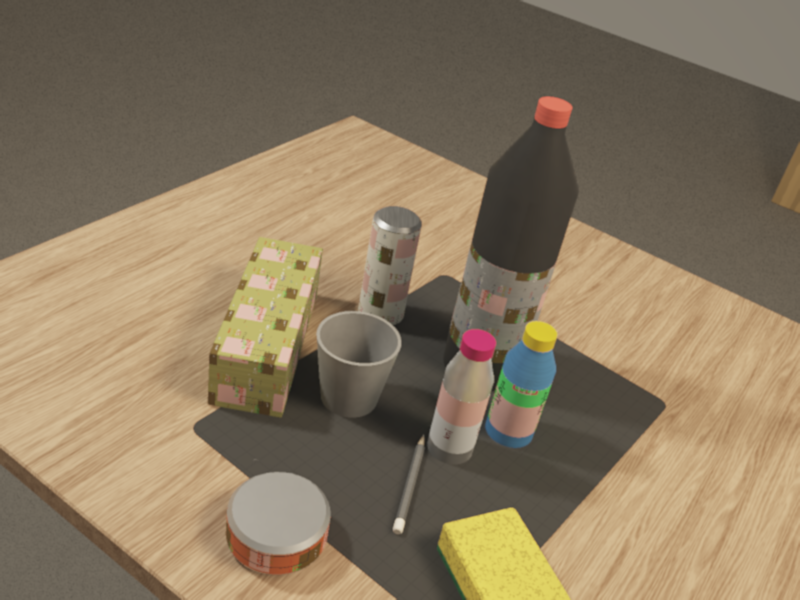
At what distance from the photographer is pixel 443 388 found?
78.9 cm

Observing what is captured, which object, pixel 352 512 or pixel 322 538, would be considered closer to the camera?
pixel 322 538

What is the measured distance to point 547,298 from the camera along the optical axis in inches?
42.53

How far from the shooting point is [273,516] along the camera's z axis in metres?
0.698

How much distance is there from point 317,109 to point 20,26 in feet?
4.658

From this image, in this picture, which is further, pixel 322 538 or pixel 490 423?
pixel 490 423

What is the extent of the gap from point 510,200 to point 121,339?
42.7 centimetres

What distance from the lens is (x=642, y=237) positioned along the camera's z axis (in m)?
3.168

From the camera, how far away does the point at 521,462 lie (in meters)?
0.841

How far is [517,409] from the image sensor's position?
82.6 centimetres

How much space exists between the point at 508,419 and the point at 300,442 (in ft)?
0.664

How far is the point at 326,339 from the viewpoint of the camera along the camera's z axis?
852mm

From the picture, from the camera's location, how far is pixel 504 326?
86.7cm

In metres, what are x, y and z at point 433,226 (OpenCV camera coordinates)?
(0.046, -0.101, 1.178)

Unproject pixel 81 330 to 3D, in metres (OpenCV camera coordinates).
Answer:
(-0.333, 0.032, 0.895)

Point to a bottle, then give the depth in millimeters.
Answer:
(523, 387), 809 millimeters

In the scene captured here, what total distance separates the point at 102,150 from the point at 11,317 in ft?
7.615

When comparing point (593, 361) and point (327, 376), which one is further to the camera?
point (593, 361)
